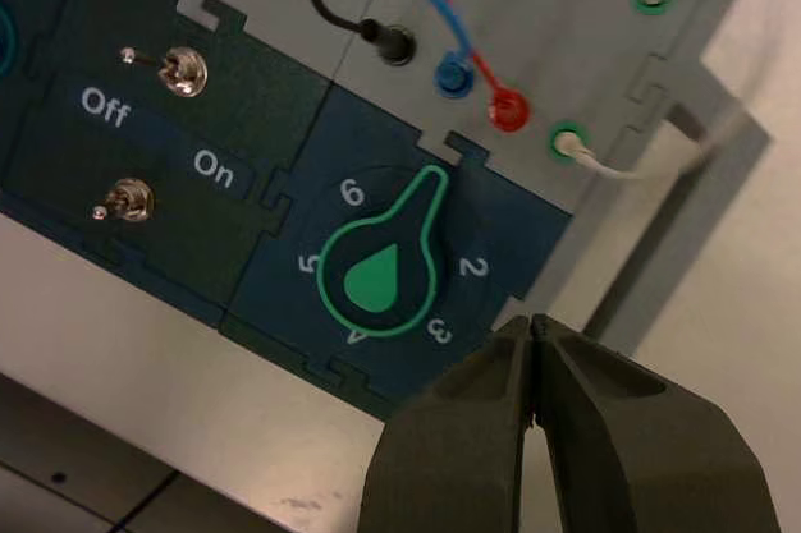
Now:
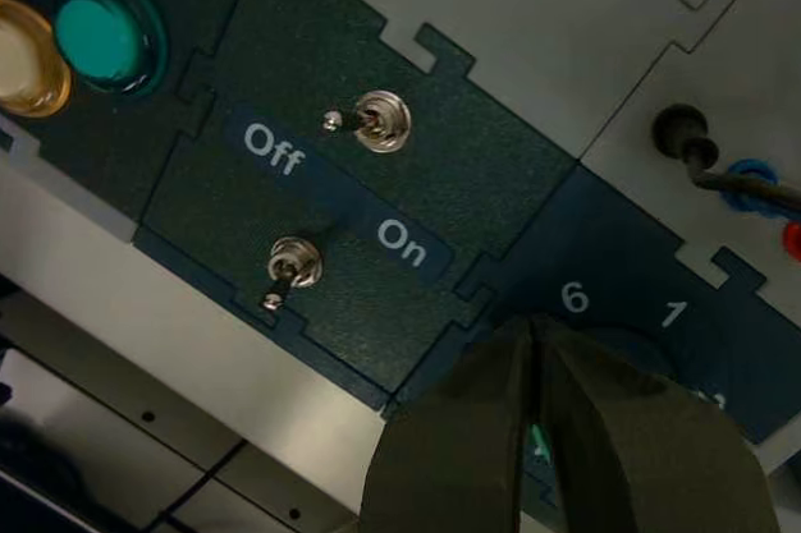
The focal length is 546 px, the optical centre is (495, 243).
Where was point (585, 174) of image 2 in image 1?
[339, 91]
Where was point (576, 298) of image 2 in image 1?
[353, 193]
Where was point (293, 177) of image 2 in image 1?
[123, 127]
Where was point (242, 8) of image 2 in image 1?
out of view
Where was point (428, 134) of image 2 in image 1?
[221, 78]
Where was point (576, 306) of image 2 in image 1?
[354, 199]
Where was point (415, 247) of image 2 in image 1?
[224, 170]
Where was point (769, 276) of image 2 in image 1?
[490, 149]
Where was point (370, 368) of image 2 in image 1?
[203, 287]
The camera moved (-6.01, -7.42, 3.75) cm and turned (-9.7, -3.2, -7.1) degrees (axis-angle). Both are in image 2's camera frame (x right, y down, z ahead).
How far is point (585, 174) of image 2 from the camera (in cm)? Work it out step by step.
Same point in image 1: (339, 91)
Lens distortion: small
Corrected for the turn = (339, 91) rotated by (9.7, 3.2, 7.1) degrees = (389, -29)
Disparity in y = -29 − 174 = -203 px
Pixels from centre = -29 − 243 = -272 px
Depth = (focal length × move down − pixels from centre × move ahead) ÷ disparity = (546 × (-7.42) − (-272) × 3.75) ÷ (-203) = (-4051.32 − (-1020)) ÷ (-203) = -3031.32 ÷ (-203) = 14.9 cm
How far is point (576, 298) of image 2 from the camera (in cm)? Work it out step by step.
Same point in image 1: (353, 193)
Lens distortion: small
Corrected for the turn = (353, 193) rotated by (9.7, 3.2, 7.1) degrees = (394, 83)
Disparity in y = 83 − 298 = -215 px
Pixels from centre = 83 − 243 = -160 px
Depth = (focal length × move down − pixels from centre × move ahead) ÷ disparity = (546 × (-7.42) − (-160) × 3.75) ÷ (-215) = (-4051.32 − (-600)) ÷ (-215) = -3451.32 ÷ (-215) = 16.1 cm
